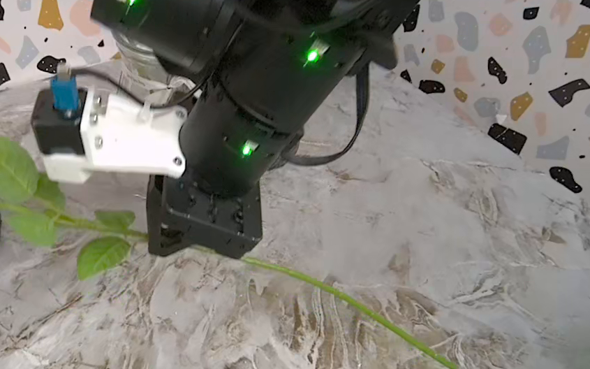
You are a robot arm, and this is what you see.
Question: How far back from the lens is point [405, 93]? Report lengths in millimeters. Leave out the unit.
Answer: 884

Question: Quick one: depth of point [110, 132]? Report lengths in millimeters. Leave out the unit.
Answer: 264

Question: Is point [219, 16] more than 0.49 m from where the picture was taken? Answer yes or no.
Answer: no

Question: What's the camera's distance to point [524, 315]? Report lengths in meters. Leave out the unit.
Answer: 0.603

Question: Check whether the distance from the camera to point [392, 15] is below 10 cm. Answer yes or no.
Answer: no

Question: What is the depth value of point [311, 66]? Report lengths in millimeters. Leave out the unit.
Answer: 217

